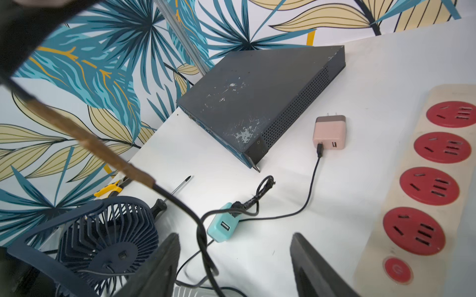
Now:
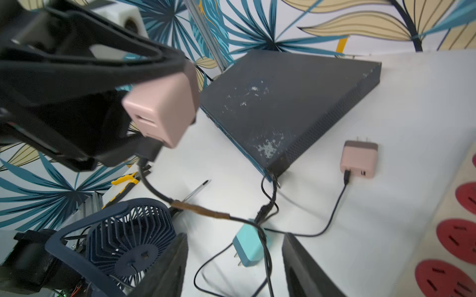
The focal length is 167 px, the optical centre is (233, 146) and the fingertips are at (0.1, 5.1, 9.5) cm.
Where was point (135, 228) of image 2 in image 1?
[111, 227]
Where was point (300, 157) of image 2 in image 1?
[278, 141]
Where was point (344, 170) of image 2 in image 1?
[316, 144]
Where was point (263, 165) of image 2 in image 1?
[240, 151]
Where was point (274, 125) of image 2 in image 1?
[250, 113]
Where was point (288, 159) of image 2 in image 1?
[265, 143]
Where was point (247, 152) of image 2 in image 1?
[227, 142]
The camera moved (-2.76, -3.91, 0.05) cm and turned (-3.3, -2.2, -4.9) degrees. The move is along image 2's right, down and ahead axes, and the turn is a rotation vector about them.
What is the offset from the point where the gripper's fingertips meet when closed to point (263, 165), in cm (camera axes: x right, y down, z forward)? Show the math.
Same point in image 1: (240, 151)
Lens distortion: small
Corrected for the turn = (240, 151) rotated by (3.3, 2.2, 4.9) degrees = (246, 142)
Parallax in y = 142 - 165 = -23 px
Pixels from centre = 142 - 146 = -4 px
Depth = (focal length * move down - pixels from centre * move ahead) / parallax = (167 * (-3.91) - (-4) * 0.05) / (-23) = (-652.97 - (-0.2)) / (-23) = -652.77 / (-23) = 28.4 cm
Right of the camera ~ 5.0 cm
Down from the camera ~ 3.1 cm
Offset = (right, down, depth) - fingertips = (5.0, 3.1, 28.4) - (0.1, 5.1, 9.5) = (4.9, -2.0, 18.9) cm
Between the fingers? no
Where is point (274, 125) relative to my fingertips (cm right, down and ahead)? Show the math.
Same point in image 1: (250, 113)
Lens distortion: small
Corrected for the turn = (250, 113) rotated by (3.3, 2.2, 4.9) degrees = (260, 105)
Parallax in y = 105 - 125 = -20 px
Pixels from centre = 105 - 146 = -41 px
Depth = (focal length * move down - pixels from centre * move ahead) / parallax = (167 * (-3.91) - (-41) * 0.05) / (-20) = (-652.97 - (-2.05)) / (-20) = -650.92 / (-20) = 32.5 cm
Right of the camera ~ 7.8 cm
Down from the camera ~ -3.7 cm
Offset = (right, down, depth) - fingertips = (7.8, -3.7, 32.5) - (0.1, 5.1, 9.5) = (7.7, -8.8, 23.0) cm
Between the fingers? no
